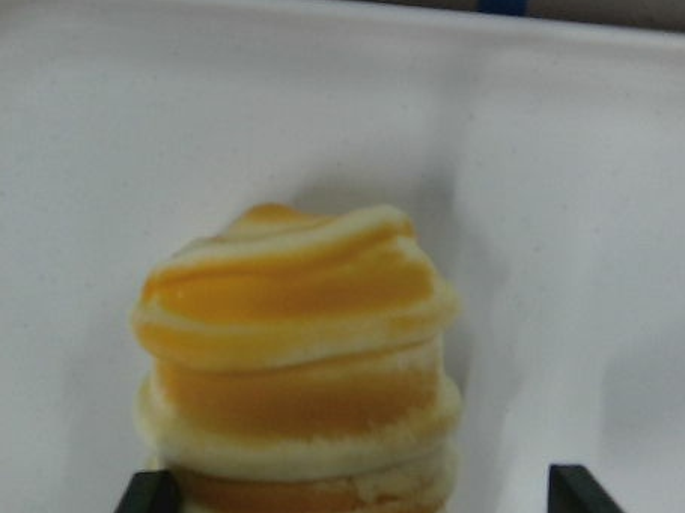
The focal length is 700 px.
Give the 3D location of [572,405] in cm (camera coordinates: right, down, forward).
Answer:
(5.4, 3.5, 16.6)

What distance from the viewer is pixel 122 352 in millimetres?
165

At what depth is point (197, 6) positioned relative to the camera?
137 mm

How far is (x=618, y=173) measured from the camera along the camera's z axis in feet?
0.489

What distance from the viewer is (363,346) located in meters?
0.123

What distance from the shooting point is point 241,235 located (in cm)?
13.3

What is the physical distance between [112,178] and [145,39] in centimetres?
3.1

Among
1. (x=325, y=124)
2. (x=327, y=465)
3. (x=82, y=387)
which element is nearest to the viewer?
(x=327, y=465)

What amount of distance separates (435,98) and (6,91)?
0.092 metres

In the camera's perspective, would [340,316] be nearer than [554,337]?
Yes

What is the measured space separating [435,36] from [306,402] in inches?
2.98

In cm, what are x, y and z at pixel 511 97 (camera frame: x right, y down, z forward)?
(3.5, -3.3, 14.4)

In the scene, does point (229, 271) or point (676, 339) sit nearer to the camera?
point (229, 271)

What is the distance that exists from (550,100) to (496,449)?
83mm

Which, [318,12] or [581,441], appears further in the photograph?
[581,441]

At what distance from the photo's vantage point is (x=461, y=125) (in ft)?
0.481

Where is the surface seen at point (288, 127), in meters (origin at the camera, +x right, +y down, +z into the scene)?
(-0.012, -0.028, 0.147)

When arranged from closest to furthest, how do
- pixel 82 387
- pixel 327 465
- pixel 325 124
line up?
1. pixel 327 465
2. pixel 325 124
3. pixel 82 387

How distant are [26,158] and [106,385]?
5.7cm

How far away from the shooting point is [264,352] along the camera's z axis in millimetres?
121

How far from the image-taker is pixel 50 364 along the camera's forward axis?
0.545ft

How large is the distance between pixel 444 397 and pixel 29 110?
106 millimetres

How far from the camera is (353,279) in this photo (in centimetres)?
12.5
